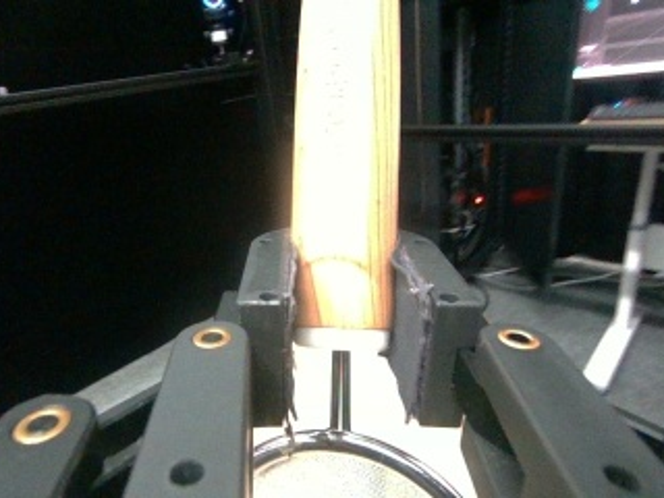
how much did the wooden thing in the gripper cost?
Can't tell its price from the photo.
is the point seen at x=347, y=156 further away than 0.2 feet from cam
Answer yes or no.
Yes.
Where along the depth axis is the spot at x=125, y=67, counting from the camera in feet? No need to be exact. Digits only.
4
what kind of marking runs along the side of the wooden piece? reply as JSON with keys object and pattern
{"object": "wooden piece", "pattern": "lengthwise wood grain lines"}
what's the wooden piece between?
It's between the two dark jaws of the gripper.
